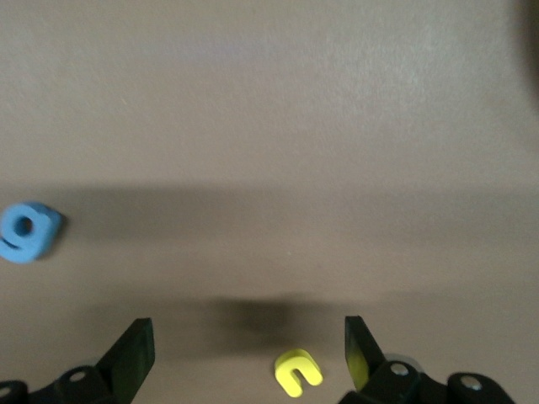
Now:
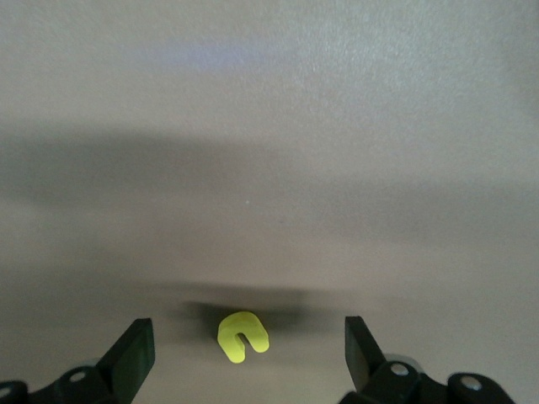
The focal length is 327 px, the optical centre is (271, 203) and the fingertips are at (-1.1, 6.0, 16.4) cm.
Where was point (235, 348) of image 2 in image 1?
[292, 384]
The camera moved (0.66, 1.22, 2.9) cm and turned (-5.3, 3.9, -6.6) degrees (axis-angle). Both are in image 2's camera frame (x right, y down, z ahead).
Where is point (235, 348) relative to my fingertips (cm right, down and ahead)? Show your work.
In image 1: (292, 384)
Lens distortion: small
With the camera's turn undone = (292, 384) rotated by (5.3, -3.9, 6.6) degrees = (251, 346)
Disparity in x = 251 - 235 = 16 px
Pixels from centre = 251 - 271 = -20 px
Depth = (focal length × move right - pixels from centre × move ahead) / disparity = (327 × 0.66 - (-20) × 2.9) / 16 = (215.82 - (-58)) / 16 = 273.82 / 16 = 17.1 cm
Right of the camera = (x - centre x) × depth / focal length = (235 - 271) × 17.1 / 327 = -1.9 cm
Down from the camera = (y - centre y) × depth / focal length = (348 - 203) × 17.1 / 327 = 7.6 cm
From the fingertips = (right, down, depth) - fingertips = (-1.9, 7.6, 17.1) - (-1.1, 6.0, 16.4) = (-0.8, 1.6, 0.7) cm
Would the fingertips close on that exact spot? maybe
